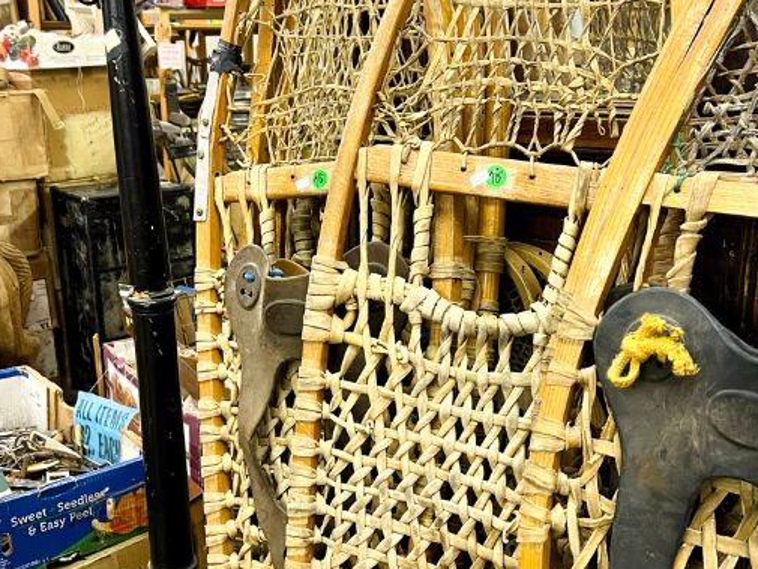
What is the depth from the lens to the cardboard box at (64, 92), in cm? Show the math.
Opposite edges: (31, 86), (107, 81)
Actual span parallel to the image plane: about 29.7 cm
Span in the image = sqrt((107 - 31)^2 + (86 - 81)^2) = 76 px
Focal length: about 870 px
Distance from the camera = focal length * actual span / span in the image = 870 * 29.7 / 76 = 340.0 cm
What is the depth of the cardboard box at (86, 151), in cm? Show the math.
Opposite edges: (82, 113), (82, 183)
Actual span parallel to the image plane: about 27.2 cm
Span in the image = 183 - 113 = 70 px
Distance from the camera = focal length * actual span / span in the image = 870 * 27.2 / 70 = 338.1 cm
